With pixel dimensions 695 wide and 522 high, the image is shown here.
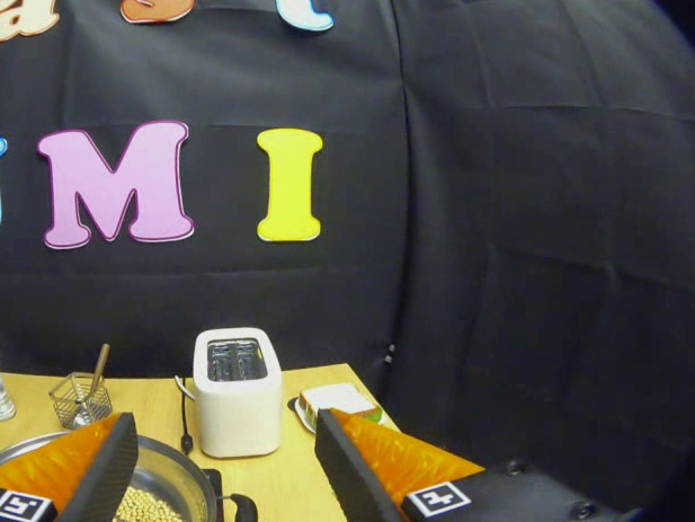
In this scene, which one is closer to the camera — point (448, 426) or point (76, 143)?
point (76, 143)

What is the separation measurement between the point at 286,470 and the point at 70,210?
794mm

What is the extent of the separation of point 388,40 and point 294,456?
1.333 meters

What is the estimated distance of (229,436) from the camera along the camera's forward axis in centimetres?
45.2

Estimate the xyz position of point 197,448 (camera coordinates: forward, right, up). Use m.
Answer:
(0.485, -0.219, -0.357)

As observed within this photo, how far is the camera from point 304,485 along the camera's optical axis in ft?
1.418

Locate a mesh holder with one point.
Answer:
(82, 398)

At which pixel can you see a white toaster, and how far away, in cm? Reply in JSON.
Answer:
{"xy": [237, 390], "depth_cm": 44.0}

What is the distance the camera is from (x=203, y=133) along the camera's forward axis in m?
0.793

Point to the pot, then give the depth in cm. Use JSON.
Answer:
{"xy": [163, 507], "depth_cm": 29.7}

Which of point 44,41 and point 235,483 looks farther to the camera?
point 44,41

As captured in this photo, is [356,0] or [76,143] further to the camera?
[356,0]

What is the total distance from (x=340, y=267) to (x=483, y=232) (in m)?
0.420

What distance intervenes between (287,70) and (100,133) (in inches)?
21.48

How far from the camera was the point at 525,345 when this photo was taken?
0.807 meters

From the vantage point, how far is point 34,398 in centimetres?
49.5

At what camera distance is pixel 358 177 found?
1.017 meters

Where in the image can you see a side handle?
(242,520)

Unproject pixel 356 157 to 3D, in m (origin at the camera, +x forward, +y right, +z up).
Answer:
(1.006, 0.040, 0.333)

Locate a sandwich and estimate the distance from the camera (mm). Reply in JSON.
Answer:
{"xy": [333, 400], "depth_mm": 582}

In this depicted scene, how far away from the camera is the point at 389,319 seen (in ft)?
3.746

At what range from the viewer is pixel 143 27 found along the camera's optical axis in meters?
0.663
